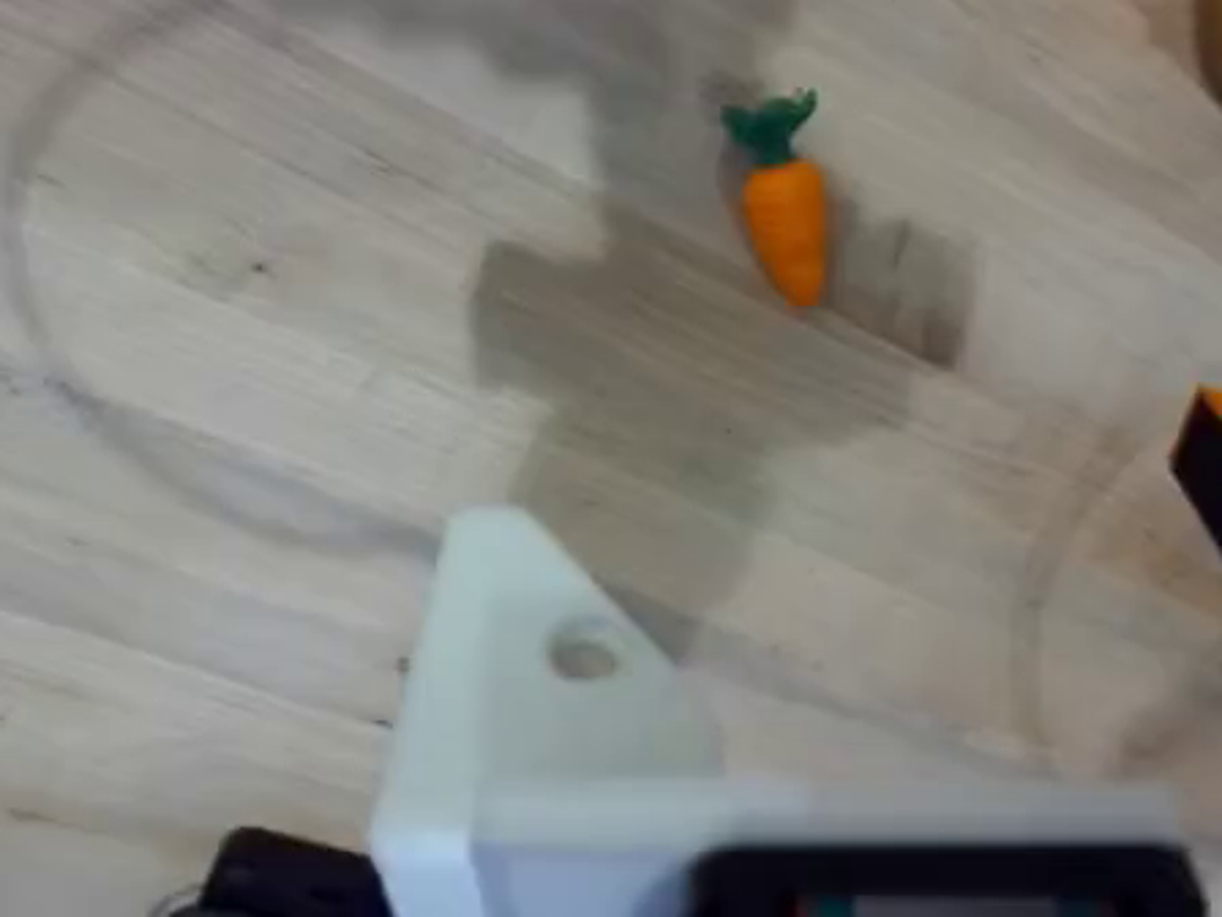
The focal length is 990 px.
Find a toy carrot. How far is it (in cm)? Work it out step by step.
Position in the image: (784, 184)
Edges: (767, 101), (810, 304)
Size in the image = √((810 - 767)² + (304 - 101)²) = 208 px
Real size ≈ 7.4 cm
Distance from the camera = focal length × real size / size in the image = 990 × 7.4 / 208 = 35.2 cm
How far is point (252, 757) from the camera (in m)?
0.38
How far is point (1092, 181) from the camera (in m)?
0.39
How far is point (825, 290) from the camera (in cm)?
38.3
